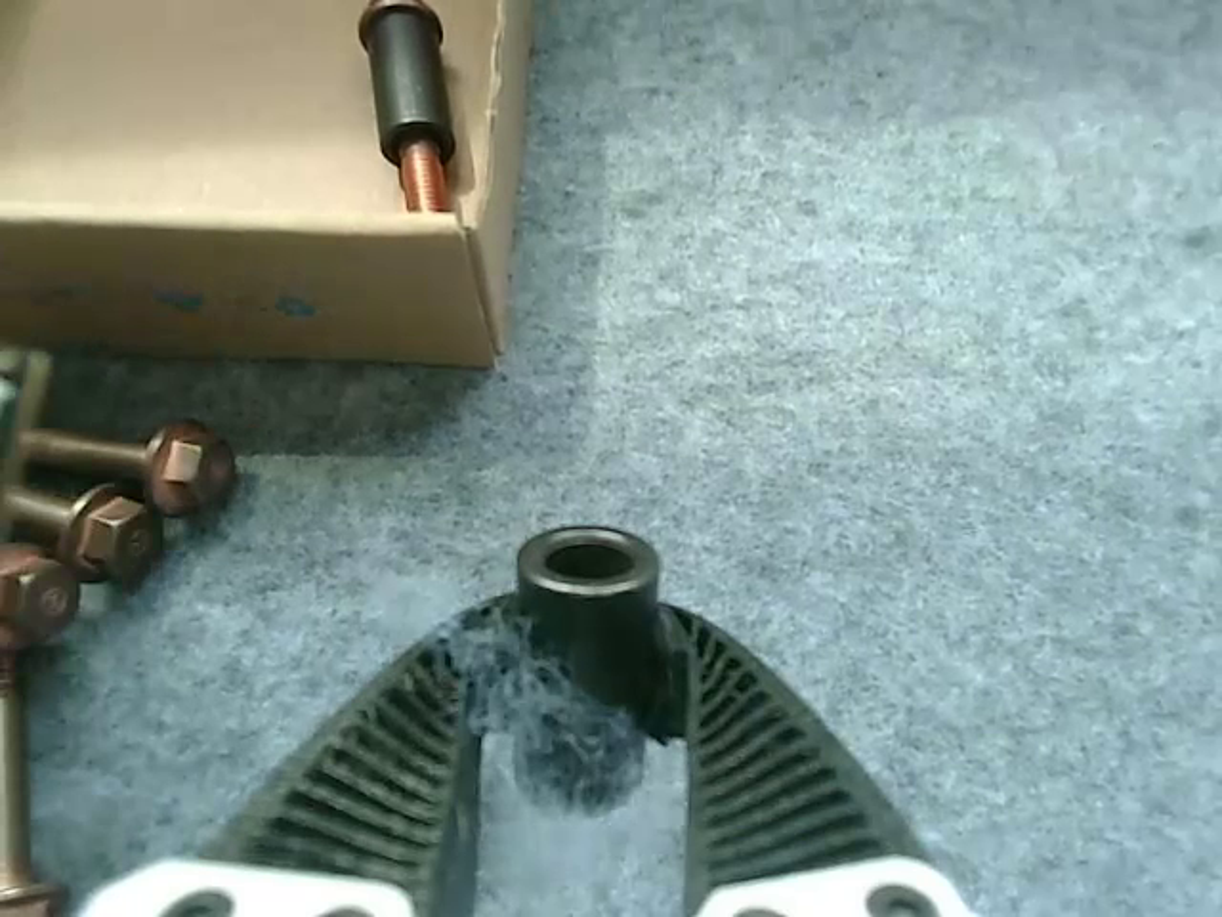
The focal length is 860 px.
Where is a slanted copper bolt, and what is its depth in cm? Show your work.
Location: (401, 29)
Opposite edges: (377, 109), (447, 101)
Size in the image = sqrt((447 - 377)^2 + (109 - 101)^2) = 70 px
True size: about 1.7 cm
Depth = focal length * true size / size in the image = 860 * 1.7 / 70 = 20.9 cm
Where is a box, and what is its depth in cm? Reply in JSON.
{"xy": [163, 247], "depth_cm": 15.7}
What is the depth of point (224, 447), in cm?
18.3
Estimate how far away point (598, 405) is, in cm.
19.8
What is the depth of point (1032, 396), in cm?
20.2
